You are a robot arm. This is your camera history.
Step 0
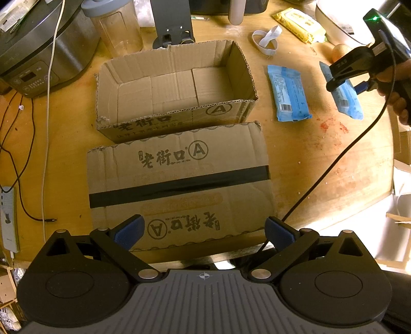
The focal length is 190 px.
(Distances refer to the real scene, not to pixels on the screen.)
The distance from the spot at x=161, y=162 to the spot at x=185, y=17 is two hundred sixty-nine millimetres.
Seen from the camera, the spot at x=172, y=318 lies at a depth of forty millimetres.
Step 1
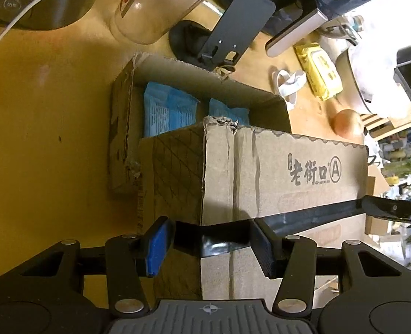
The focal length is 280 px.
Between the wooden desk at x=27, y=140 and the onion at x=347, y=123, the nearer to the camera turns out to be the wooden desk.
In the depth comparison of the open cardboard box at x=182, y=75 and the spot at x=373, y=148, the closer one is the open cardboard box at x=182, y=75.
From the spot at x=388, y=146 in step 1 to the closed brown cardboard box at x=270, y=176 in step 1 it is two thousand four hundred twenty-nine millimetres.
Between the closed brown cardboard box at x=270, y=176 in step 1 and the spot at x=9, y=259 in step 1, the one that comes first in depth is the closed brown cardboard box at x=270, y=176 in step 1.
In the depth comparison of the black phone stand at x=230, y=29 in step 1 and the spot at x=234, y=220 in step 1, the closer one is the spot at x=234, y=220 in step 1.
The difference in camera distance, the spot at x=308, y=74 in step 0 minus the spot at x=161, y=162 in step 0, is one hundred thirty-three millimetres.
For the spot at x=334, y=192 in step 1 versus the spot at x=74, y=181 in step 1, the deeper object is the spot at x=74, y=181 in step 1.
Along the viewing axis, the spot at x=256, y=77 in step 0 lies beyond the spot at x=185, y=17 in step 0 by eighty-one millimetres.
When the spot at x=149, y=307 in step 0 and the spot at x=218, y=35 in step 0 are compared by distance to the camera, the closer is the spot at x=149, y=307 in step 0.
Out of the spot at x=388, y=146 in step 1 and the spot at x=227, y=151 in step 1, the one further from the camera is the spot at x=388, y=146 in step 1.
